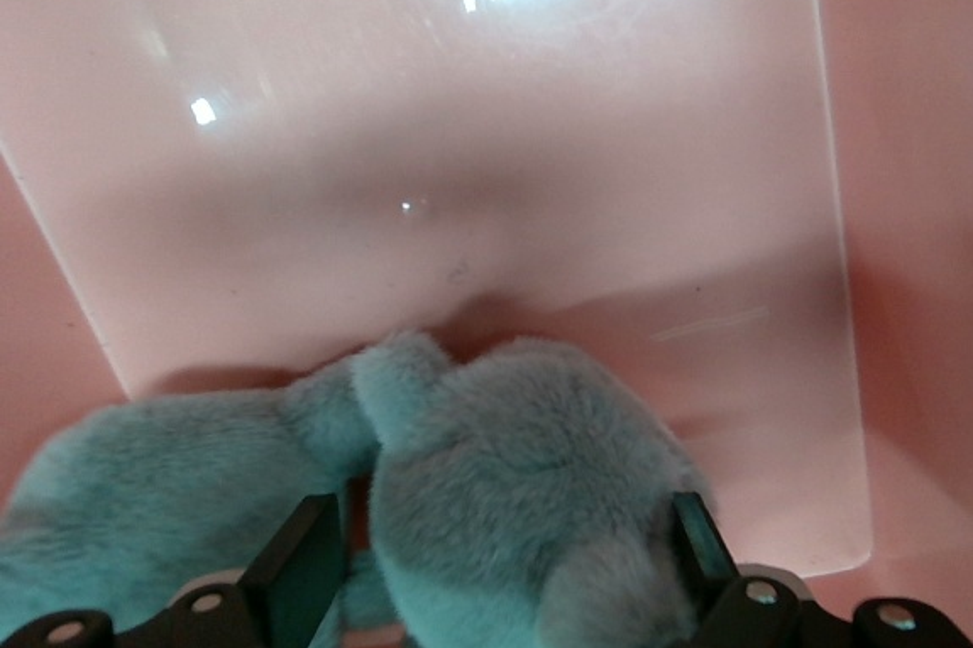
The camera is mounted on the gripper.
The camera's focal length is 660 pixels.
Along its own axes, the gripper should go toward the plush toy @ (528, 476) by 7 mm to the right and 21 mm up.
